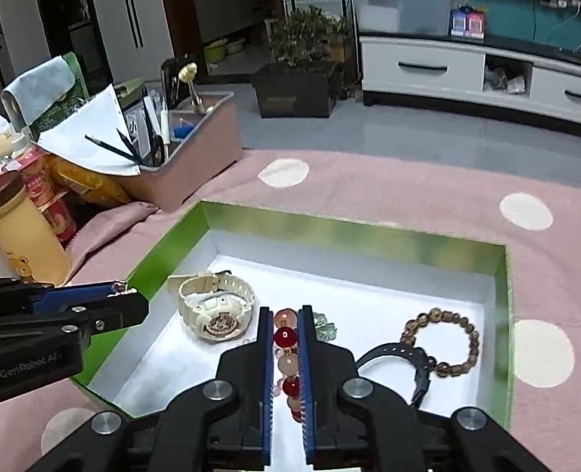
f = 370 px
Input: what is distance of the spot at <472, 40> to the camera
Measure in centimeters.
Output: 137.0 centimeters
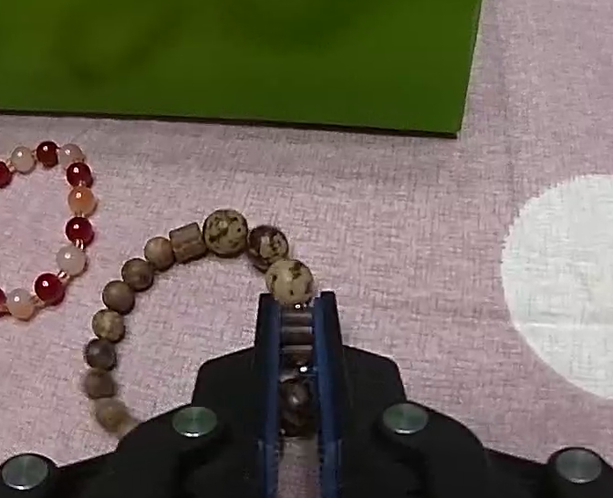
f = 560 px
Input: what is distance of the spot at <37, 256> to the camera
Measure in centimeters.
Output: 15.2 centimeters
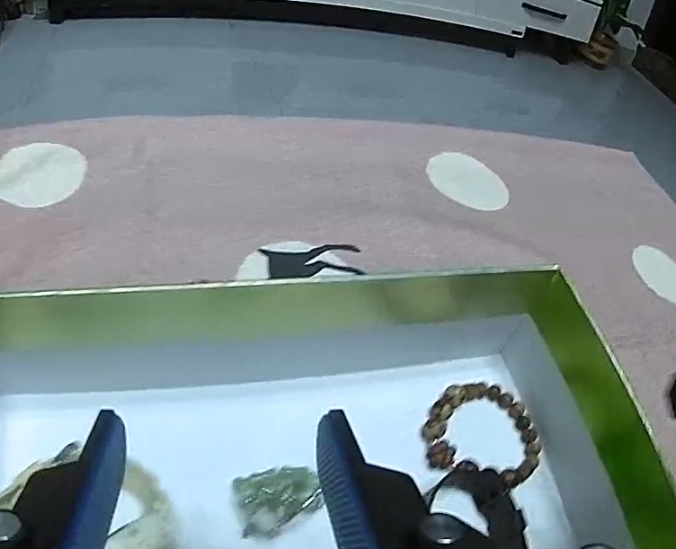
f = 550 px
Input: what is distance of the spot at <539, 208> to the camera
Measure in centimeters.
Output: 43.6 centimeters
